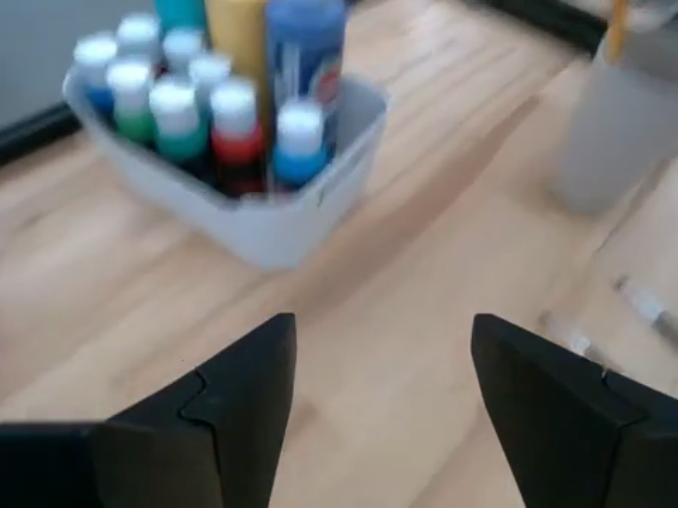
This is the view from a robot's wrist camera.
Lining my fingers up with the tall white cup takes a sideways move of seventeen centimetres to the right.
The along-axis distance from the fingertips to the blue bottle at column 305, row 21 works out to nineteen centimetres.
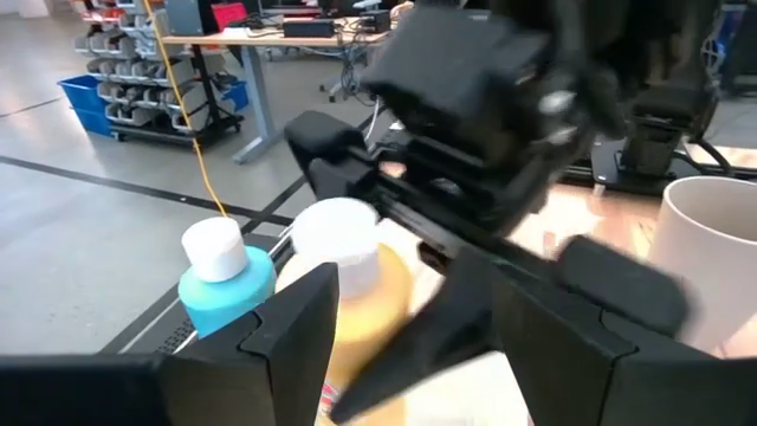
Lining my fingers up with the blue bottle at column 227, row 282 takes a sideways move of nine centimetres to the left.
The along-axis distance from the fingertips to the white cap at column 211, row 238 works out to seven centimetres.
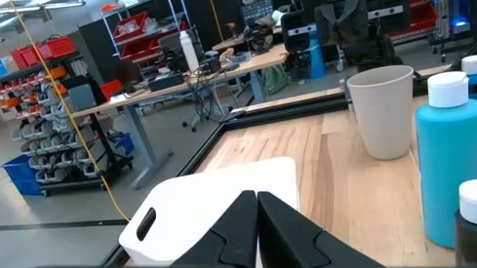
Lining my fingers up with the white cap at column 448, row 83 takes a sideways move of sixteen centimetres to the right.
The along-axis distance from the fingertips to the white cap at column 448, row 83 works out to fifteen centimetres.
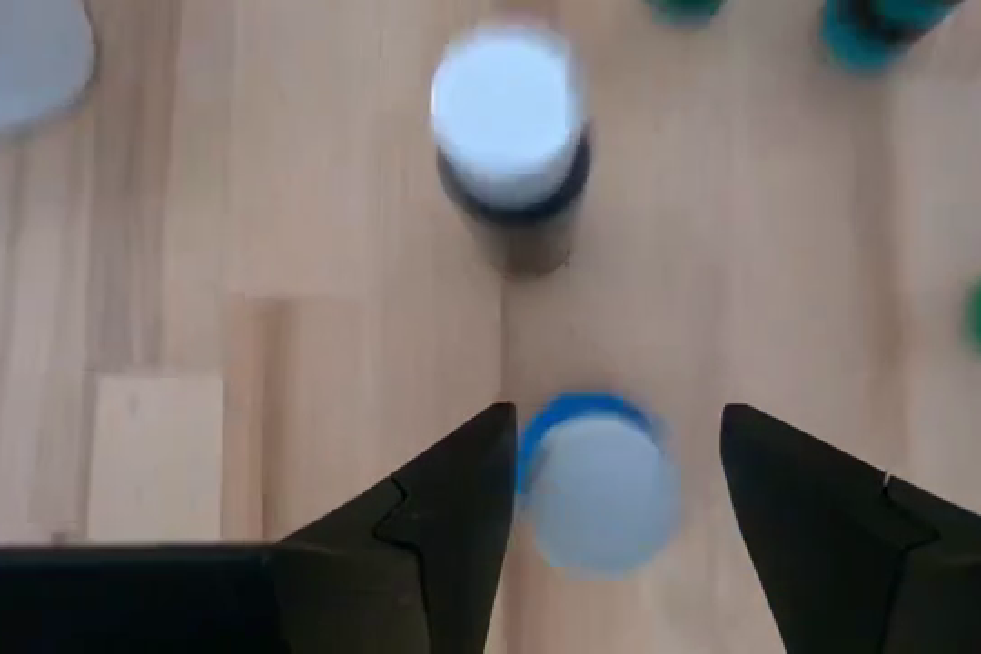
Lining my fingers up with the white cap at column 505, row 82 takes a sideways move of two centimetres to the left.
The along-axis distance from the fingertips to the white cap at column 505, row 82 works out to one centimetre.
